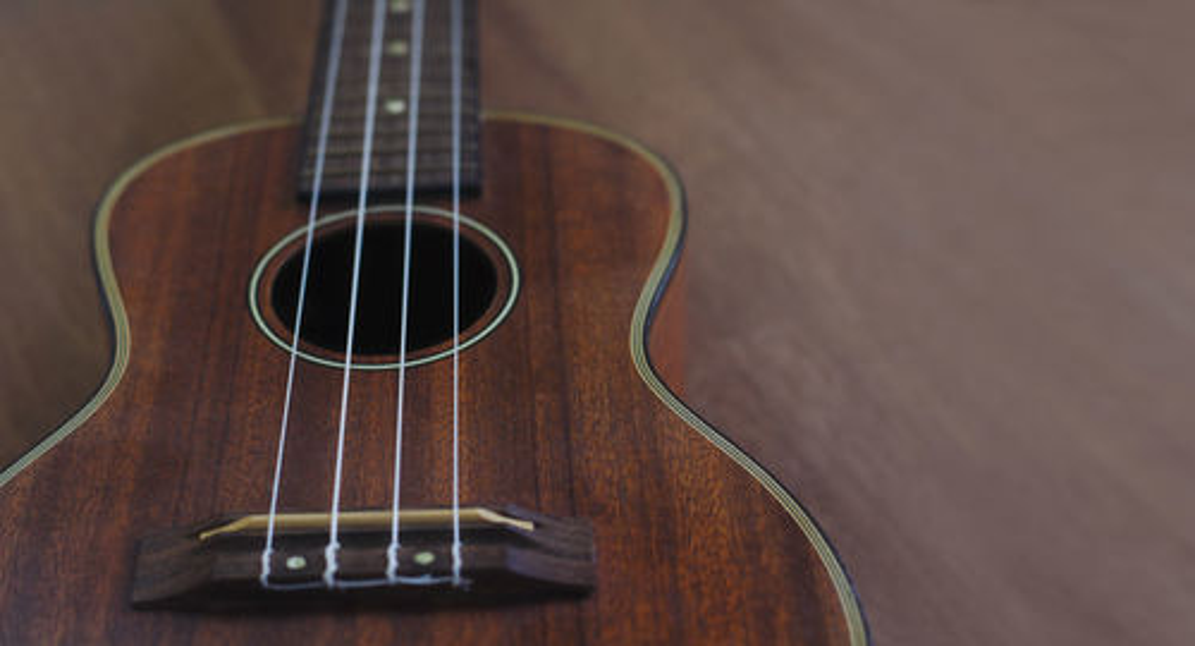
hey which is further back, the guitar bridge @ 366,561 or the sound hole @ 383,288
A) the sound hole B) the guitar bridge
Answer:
A
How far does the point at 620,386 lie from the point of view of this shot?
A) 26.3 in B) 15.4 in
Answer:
B
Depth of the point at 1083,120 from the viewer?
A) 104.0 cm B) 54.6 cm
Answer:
B
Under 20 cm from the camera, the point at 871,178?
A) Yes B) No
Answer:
B
